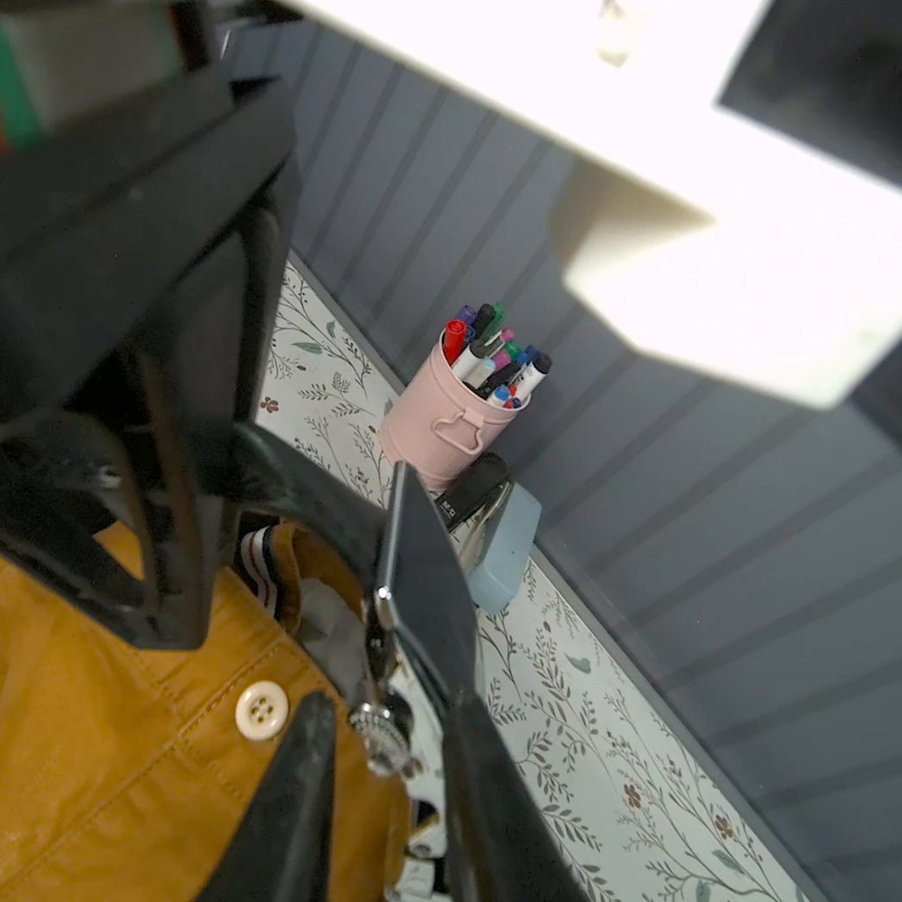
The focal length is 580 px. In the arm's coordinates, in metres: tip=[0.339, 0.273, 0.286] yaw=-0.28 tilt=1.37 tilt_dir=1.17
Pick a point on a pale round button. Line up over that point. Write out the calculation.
Pale round button: at (262, 706)
Spot straight below the gripper: (398, 723)
Offset right in the image ~ 0.002 m
Offset up in the image ~ 0.034 m
Image right, in the arm's axes = (cos(yaw), sin(yaw)) = (cos(-0.28), sin(-0.28)) = (0.961, -0.276)
Image up, in the arm's axes = (-sin(yaw), cos(yaw)) = (0.276, 0.961)
Move = offset right * image right + offset up * image up = 0.002 * (0.961, -0.276) + 0.034 * (0.276, 0.961) = (0.011, 0.032) m
New position = tip + move = (0.339, 0.273) + (0.011, 0.032) = (0.350, 0.305) m
Distance to move = sqrt(0.011**2 + 0.032**2) = 0.034 m
Lined up before moving (within 0.02 m)? 0.034 >= 0.02, so no
